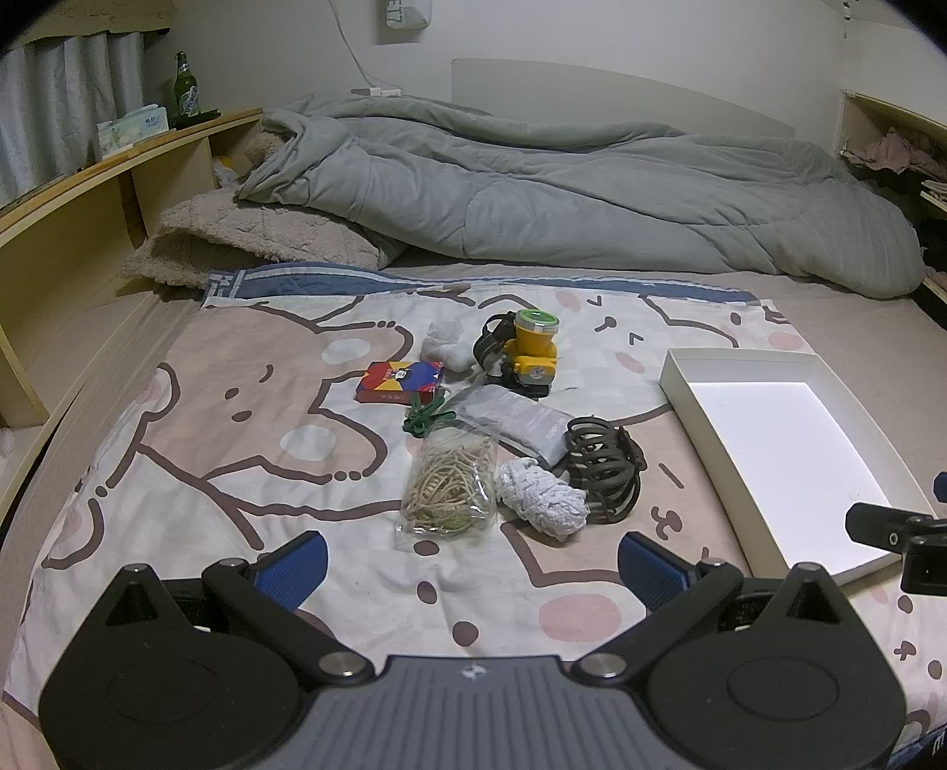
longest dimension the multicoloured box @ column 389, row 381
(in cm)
Around 9 cm long.
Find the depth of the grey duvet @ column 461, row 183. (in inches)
29 in or so.
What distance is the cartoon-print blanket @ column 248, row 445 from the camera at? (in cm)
It's roughly 42 cm from the lens.
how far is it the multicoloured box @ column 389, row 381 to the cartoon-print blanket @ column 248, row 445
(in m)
~0.17 m
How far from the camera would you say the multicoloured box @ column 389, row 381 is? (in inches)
It's about 20 in away.
